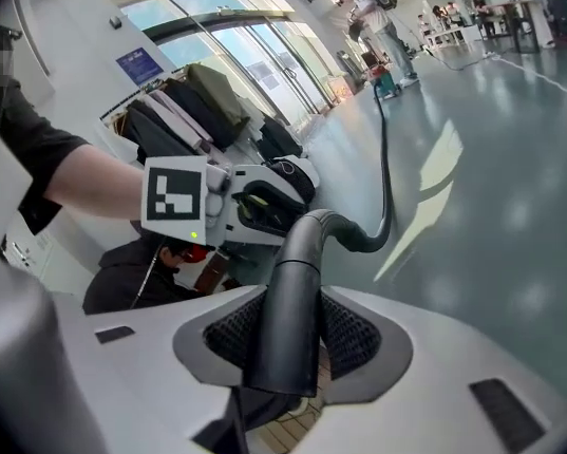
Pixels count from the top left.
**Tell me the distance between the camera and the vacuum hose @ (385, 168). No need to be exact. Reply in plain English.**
The camera is separated from the vacuum hose @ (385, 168) by 84 centimeters.

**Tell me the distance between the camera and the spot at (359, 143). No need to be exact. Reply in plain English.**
The camera is separated from the spot at (359, 143) by 128 centimeters.

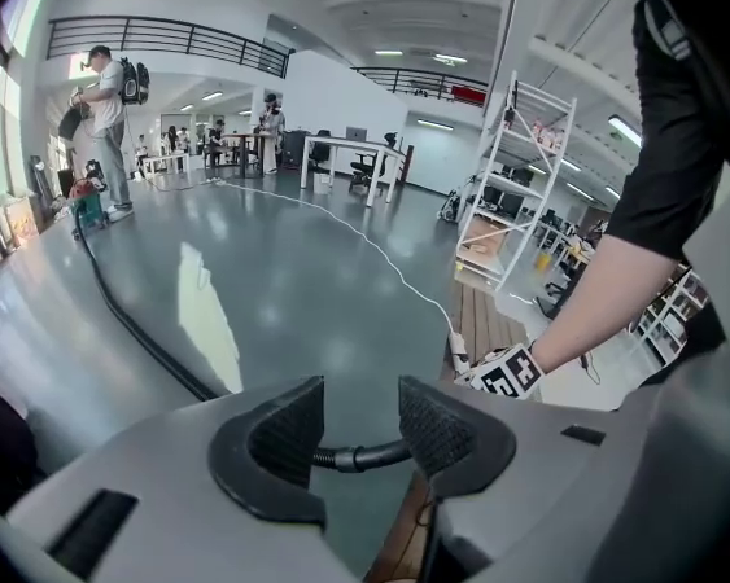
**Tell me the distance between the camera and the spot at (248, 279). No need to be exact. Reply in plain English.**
The camera is separated from the spot at (248, 279) by 79 centimeters.

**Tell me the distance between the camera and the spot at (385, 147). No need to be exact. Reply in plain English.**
The camera is separated from the spot at (385, 147) by 189 centimeters.

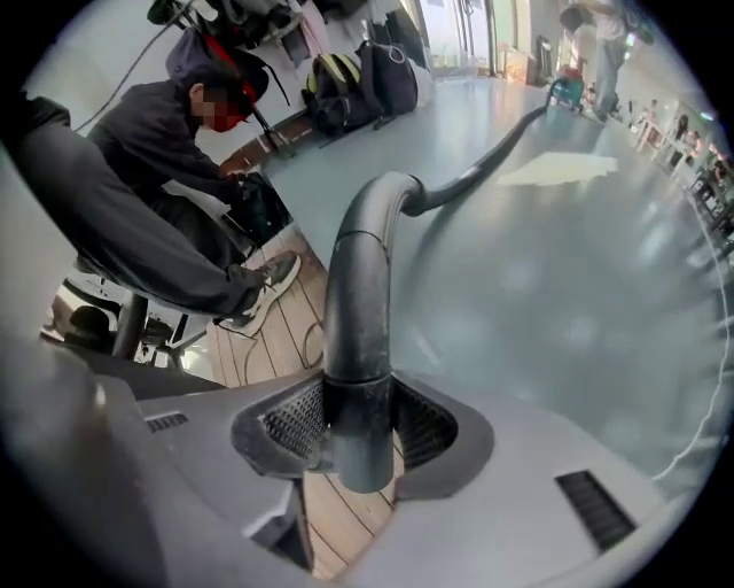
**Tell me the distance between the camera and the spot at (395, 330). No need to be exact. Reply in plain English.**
The camera is separated from the spot at (395, 330) by 26 centimeters.

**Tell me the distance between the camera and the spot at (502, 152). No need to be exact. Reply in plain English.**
The camera is separated from the spot at (502, 152) by 37 centimeters.

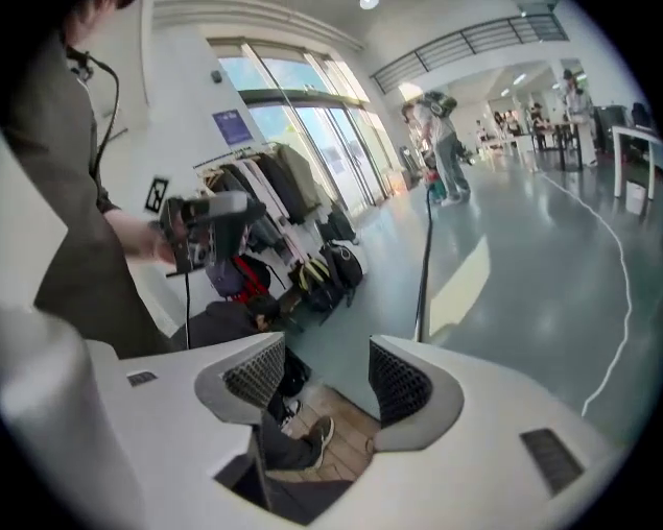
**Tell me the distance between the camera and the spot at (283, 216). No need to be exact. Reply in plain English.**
The camera is separated from the spot at (283, 216) by 117 centimeters.

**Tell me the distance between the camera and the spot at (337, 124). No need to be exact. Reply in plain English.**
The camera is separated from the spot at (337, 124) by 256 centimeters.

